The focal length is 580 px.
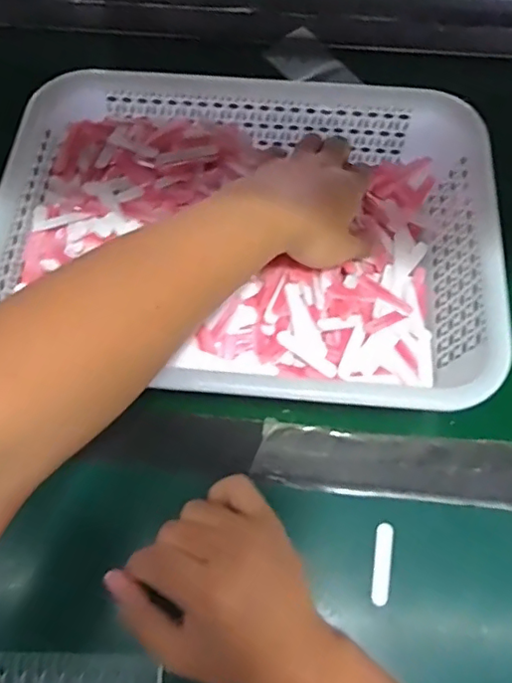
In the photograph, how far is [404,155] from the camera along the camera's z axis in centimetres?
49.9

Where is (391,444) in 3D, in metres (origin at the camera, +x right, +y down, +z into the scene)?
(0.099, 0.075, 0.426)

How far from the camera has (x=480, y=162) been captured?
43.9 cm

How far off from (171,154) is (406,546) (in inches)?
13.52

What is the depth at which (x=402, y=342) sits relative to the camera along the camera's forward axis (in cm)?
45.3

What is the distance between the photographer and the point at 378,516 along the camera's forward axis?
1.333 feet

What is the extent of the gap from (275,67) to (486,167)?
0.263 meters

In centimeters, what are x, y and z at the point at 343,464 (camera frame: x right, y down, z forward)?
(6.3, 8.9, 42.0)

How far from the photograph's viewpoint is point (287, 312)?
433 millimetres

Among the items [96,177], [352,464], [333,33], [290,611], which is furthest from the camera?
[333,33]

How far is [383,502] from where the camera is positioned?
40.8 centimetres

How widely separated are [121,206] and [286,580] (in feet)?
0.945

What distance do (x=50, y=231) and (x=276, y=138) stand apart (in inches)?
8.10

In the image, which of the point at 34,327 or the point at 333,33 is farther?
the point at 333,33

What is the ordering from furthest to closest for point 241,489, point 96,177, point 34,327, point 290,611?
point 96,177
point 241,489
point 290,611
point 34,327

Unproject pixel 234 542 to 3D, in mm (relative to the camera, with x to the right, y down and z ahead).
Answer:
(-12, 111, 324)

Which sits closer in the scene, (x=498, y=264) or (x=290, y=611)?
(x=290, y=611)

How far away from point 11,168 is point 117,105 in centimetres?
11.0

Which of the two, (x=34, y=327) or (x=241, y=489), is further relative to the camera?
(x=241, y=489)

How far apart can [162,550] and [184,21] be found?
54.2cm

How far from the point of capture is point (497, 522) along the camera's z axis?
412 mm

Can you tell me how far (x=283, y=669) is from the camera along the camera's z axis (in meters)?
0.317

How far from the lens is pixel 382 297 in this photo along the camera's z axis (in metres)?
0.469
